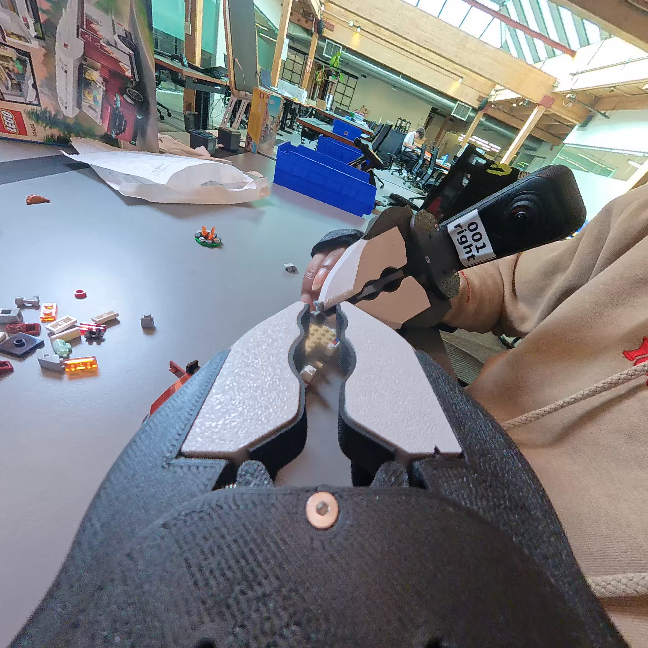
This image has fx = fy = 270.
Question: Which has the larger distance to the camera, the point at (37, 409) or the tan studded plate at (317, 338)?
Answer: the tan studded plate at (317, 338)

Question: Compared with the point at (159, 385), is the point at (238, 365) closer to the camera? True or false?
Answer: true

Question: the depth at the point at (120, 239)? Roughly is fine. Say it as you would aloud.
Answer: thirty-one centimetres

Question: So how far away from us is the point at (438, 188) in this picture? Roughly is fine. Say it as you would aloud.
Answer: one hundred forty-five centimetres

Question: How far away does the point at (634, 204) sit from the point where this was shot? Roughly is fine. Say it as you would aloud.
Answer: twenty-five centimetres

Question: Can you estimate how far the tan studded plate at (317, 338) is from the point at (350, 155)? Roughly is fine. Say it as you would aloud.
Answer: one hundred forty-one centimetres

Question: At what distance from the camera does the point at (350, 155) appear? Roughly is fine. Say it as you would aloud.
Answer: one hundred thirty-seven centimetres

